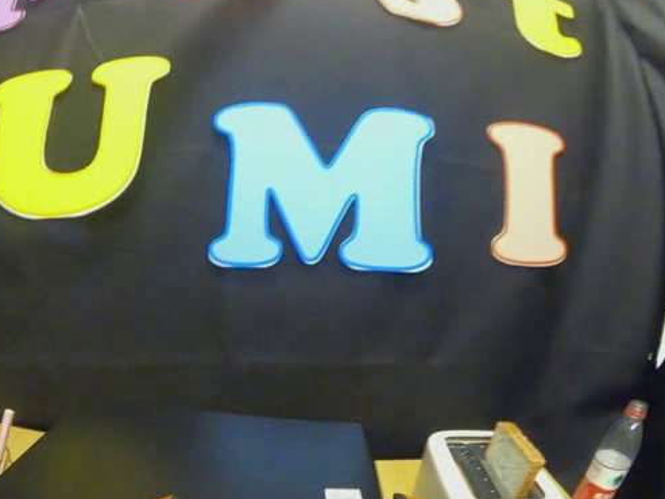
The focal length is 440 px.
How far away does the spot at (19, 406) sit from the point where this was shot? Tell me briefly. Maybe 599 mm.
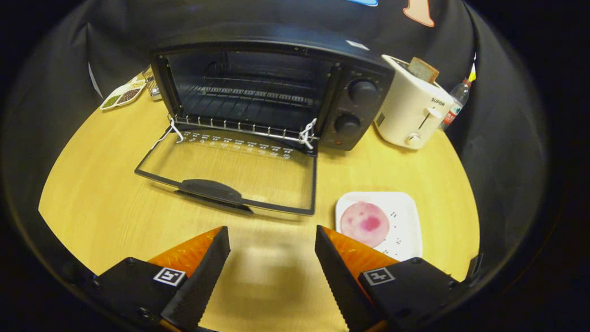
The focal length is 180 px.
How far away does the white plate at (407, 214) sit from the point where this was shot? Tell me briefly. Maybe 243 mm.
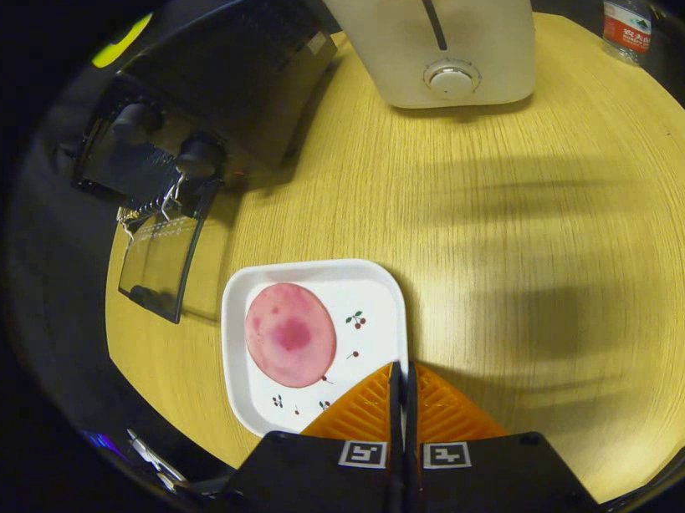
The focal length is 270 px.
How far away does the round wooden table at (537, 245) sit from the point where this was shot? Tell me briefly. Maybe 117 mm.
